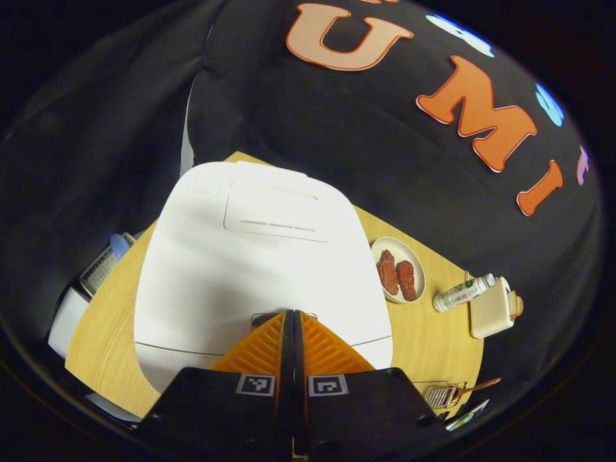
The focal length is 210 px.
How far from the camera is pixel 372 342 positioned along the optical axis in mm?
153

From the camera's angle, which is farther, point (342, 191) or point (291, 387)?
point (342, 191)

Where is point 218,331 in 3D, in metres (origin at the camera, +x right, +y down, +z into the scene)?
(-0.062, 0.081, 0.121)

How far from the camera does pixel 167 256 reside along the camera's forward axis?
14.2cm

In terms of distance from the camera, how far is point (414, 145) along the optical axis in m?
0.476

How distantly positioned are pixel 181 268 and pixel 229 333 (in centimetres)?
6.9

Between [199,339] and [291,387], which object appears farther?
[199,339]

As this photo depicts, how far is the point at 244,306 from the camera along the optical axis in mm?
145

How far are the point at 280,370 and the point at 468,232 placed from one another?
0.781 meters

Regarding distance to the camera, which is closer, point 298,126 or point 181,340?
point 181,340

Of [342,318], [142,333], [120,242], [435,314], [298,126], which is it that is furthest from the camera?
[120,242]

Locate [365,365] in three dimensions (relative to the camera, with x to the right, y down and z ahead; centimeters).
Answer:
(2.9, 7.1, 7.6)

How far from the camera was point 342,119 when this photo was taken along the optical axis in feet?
1.682

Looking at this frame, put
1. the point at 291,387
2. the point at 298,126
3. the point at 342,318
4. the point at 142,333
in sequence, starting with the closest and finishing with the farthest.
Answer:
the point at 291,387 → the point at 142,333 → the point at 342,318 → the point at 298,126

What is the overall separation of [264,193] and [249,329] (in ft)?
0.559

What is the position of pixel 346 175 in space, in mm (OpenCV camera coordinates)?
(126, -201, 638)

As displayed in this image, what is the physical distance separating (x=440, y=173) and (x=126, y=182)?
105.5cm

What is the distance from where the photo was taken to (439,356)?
0.390 meters

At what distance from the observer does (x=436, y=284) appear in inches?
21.81

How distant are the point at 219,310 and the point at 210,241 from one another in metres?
0.072

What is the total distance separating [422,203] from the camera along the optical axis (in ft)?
1.911

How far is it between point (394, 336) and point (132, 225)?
113.7 centimetres

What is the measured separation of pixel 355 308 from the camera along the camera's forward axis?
0.175 meters
